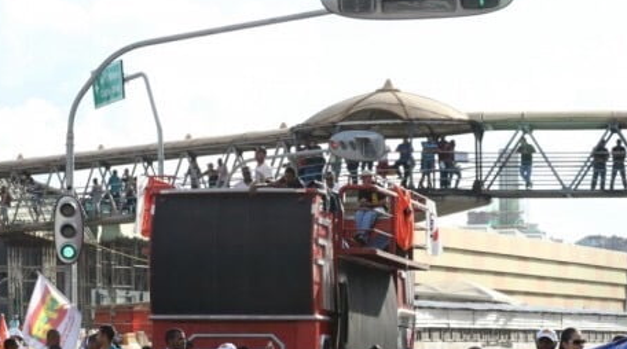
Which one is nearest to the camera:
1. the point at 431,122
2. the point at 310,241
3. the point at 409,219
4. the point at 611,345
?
the point at 611,345

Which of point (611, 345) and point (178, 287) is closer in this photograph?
point (611, 345)

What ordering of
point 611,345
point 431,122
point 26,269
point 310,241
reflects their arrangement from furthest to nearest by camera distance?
point 26,269
point 431,122
point 310,241
point 611,345

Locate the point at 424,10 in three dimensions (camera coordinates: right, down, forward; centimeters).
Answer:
(125, -186, 2061)

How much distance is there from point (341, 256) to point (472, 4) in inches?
184

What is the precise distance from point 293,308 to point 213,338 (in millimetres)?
1064

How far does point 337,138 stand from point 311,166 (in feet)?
24.7

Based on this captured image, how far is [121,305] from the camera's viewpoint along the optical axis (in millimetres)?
55341

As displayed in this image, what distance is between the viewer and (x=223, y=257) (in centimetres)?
2224

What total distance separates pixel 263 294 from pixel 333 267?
63.5 inches

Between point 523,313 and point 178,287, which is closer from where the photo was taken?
point 178,287

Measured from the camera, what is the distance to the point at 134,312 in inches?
1985

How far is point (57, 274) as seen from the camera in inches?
2719

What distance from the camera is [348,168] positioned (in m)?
44.4

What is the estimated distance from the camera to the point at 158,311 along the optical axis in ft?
73.1

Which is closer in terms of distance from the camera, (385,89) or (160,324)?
(160,324)

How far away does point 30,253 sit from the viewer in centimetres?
7048

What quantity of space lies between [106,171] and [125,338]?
1677 centimetres

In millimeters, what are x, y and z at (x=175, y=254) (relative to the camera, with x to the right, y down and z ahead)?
(-1710, 995, 22366)

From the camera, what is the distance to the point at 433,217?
1191 inches

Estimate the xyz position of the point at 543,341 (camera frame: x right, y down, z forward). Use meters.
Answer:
(1.95, 1.41, 15.34)

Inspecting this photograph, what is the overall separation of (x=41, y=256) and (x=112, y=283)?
302cm

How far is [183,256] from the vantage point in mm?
22384
